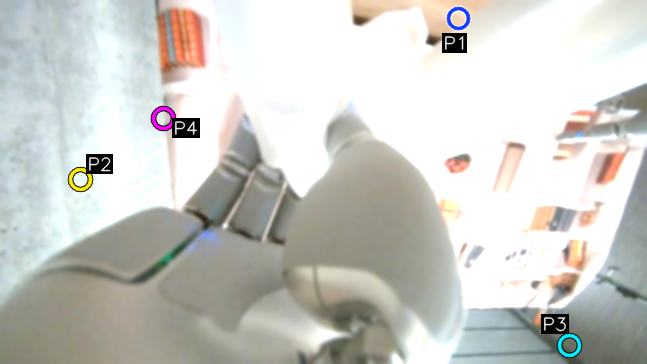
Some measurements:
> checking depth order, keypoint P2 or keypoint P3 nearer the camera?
Keypoint P2
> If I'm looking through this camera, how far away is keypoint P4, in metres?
0.802 meters
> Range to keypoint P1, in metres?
0.513 meters
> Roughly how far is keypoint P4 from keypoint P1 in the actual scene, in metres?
0.932 meters
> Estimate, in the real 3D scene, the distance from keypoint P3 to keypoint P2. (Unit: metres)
2.828 meters
